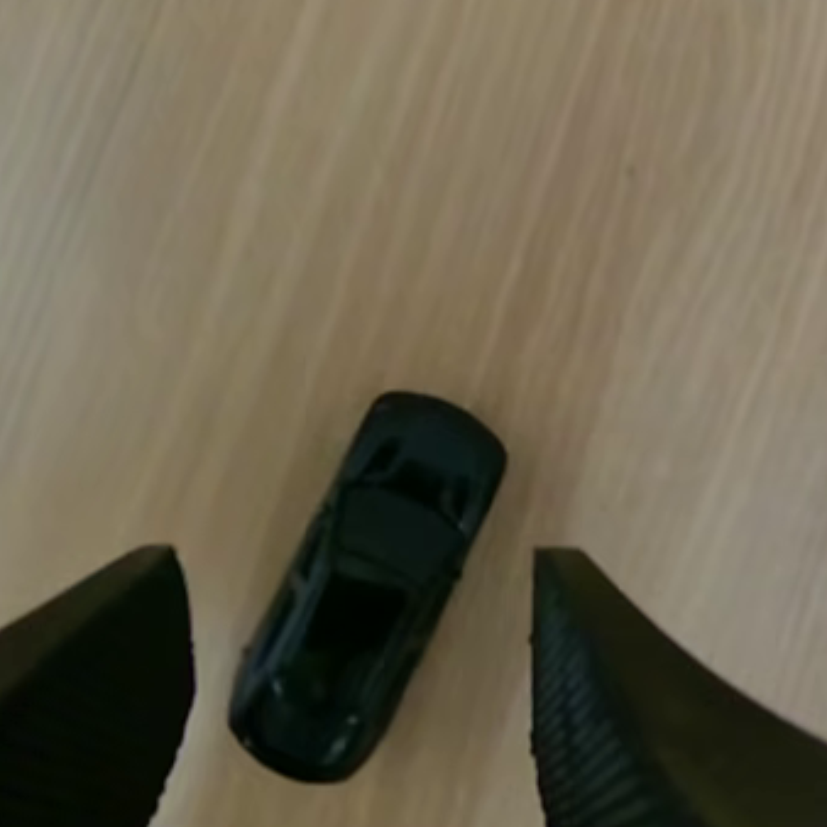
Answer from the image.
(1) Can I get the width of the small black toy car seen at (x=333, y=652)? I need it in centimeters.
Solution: 2.7 cm.
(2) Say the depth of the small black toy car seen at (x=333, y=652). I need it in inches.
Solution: 6.4 in.
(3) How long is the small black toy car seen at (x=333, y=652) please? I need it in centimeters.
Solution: 7.0 cm.
